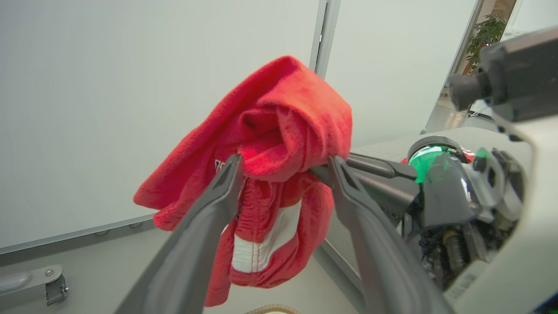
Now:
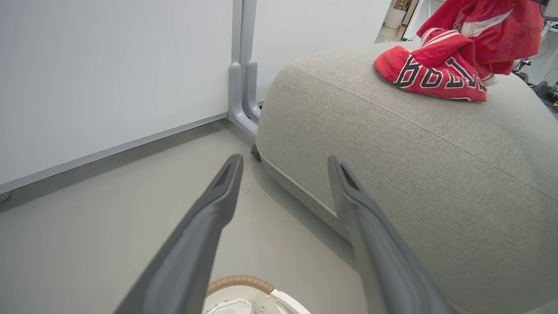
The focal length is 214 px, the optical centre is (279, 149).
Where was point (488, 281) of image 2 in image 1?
out of view
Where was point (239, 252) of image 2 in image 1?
[284, 299]
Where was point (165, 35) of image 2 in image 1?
hidden
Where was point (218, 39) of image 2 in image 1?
hidden
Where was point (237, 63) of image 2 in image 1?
hidden
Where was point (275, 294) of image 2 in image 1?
out of view
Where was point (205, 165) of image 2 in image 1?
hidden
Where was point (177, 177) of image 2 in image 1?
hidden
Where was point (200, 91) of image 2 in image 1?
hidden
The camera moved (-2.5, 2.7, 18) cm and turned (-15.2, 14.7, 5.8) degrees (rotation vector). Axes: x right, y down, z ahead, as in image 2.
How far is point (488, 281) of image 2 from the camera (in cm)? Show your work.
In image 1: out of view, so can't triangulate
Depth: about 26.5 cm
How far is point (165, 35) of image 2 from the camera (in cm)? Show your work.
In image 1: hidden, so can't triangulate
Depth: about 43.9 cm
